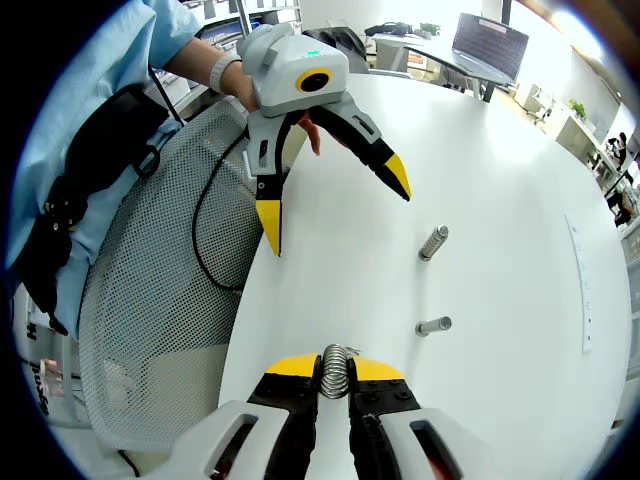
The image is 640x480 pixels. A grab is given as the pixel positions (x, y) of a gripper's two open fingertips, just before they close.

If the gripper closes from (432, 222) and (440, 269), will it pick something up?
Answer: Yes

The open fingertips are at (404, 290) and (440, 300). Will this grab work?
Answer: No

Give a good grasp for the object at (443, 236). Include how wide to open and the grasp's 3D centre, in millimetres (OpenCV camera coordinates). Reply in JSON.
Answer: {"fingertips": [[418, 233], [445, 256]], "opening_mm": 38, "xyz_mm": [107, -11, 204]}

